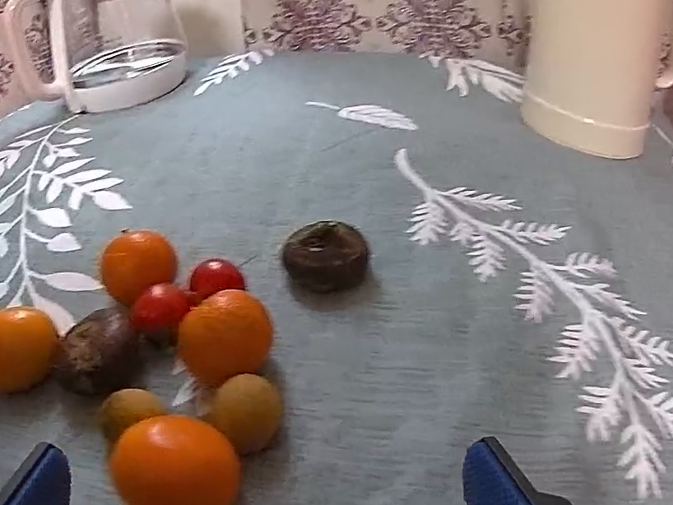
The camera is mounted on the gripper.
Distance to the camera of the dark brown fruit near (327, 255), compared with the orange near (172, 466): farther.
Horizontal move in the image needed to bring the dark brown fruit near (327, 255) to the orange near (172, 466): left.
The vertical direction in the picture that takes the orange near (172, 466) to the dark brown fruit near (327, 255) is up.
